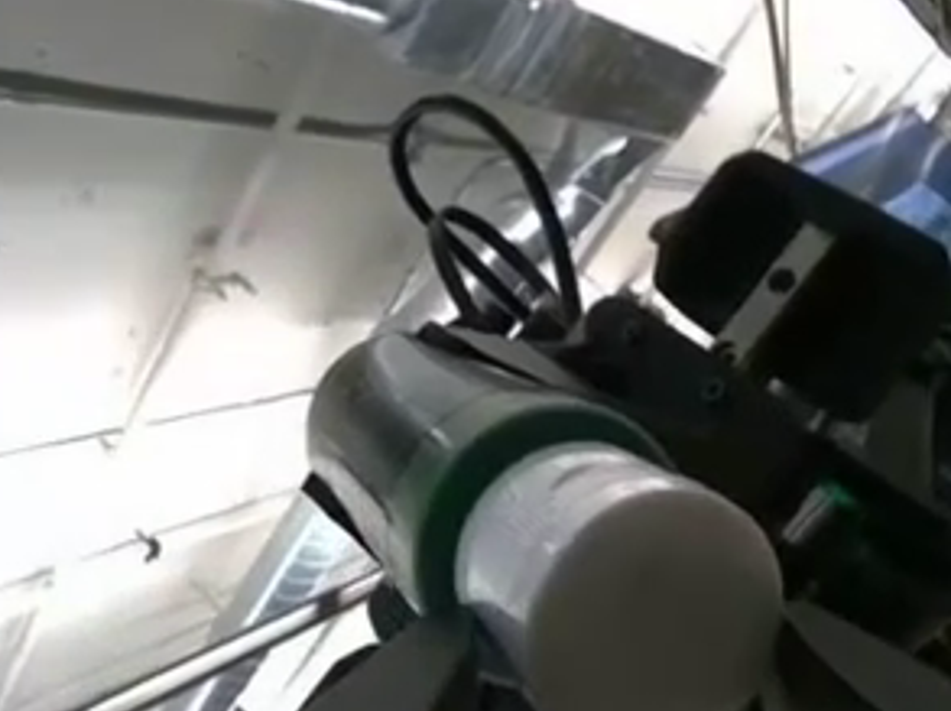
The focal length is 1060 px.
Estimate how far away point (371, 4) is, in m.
2.51
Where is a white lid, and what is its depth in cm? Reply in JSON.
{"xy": [621, 573], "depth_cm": 9.9}
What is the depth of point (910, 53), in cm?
449.2
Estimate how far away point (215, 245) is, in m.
3.07
